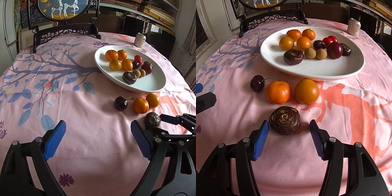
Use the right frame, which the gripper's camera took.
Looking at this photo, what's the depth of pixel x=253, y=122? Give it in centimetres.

13.1 centimetres

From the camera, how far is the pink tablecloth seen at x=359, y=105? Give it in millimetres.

134 millimetres

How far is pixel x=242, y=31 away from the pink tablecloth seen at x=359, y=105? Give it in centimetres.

62.5 centimetres

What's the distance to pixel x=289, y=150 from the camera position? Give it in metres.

0.111 metres

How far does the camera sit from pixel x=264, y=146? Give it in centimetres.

11.3 centimetres

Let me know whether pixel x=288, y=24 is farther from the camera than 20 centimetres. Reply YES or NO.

YES

